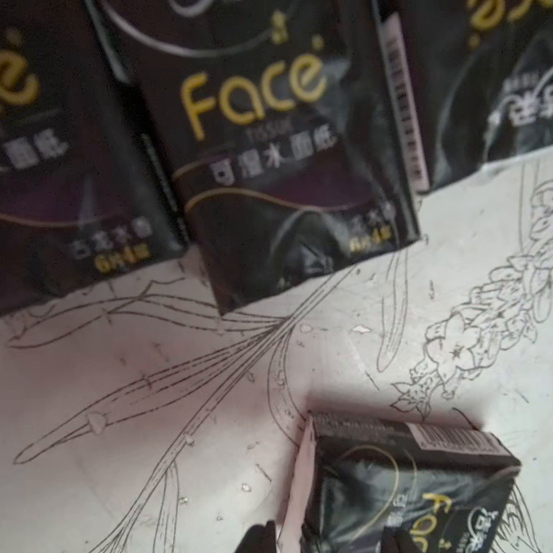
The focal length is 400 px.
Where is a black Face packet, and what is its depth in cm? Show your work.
Pixel: (252, 50)
Edges: (161, 141), (383, 60)
Size in the image = sqrt((383 - 161)^2 + (141 - 60)^2) = 236 px
Real size ≈ 4.3 cm
Distance from the camera = focal length * real size / size in the image = 400 * 4.3 / 236 = 7.3 cm
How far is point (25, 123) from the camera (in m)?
0.068
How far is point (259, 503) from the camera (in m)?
0.129
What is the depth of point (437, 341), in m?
0.123
